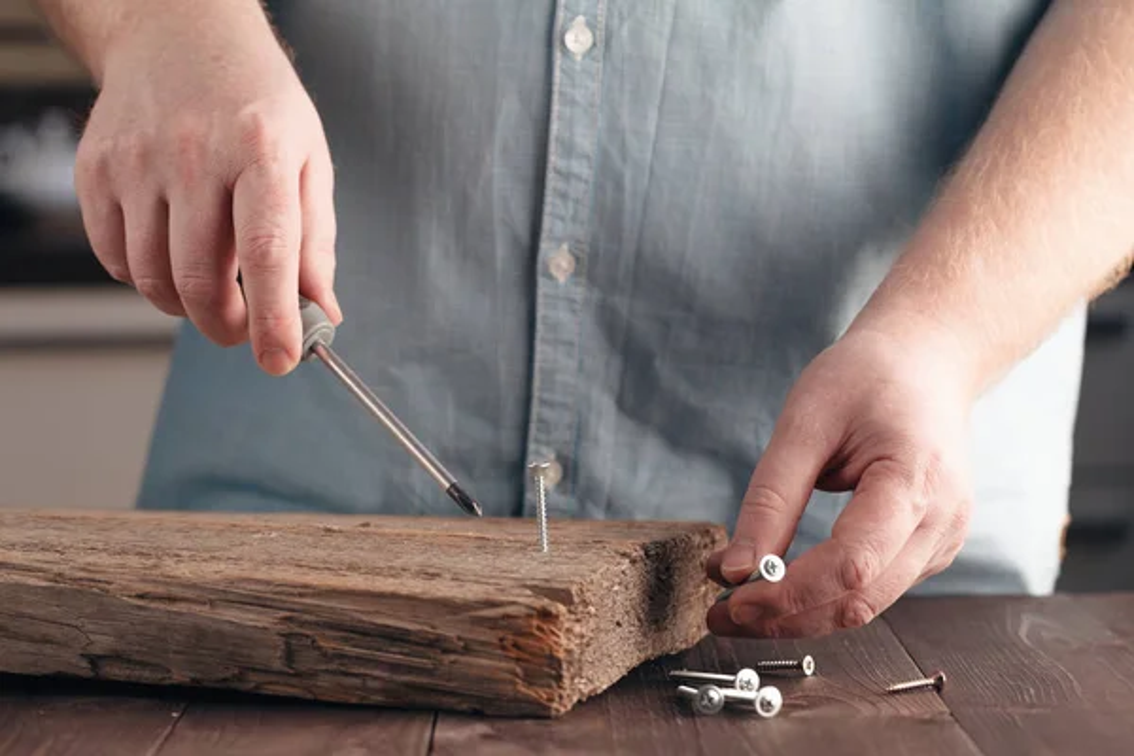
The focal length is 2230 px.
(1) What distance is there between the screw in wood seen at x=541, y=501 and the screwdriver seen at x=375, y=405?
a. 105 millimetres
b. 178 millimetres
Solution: a.
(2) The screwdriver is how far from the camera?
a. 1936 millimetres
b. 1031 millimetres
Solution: b.
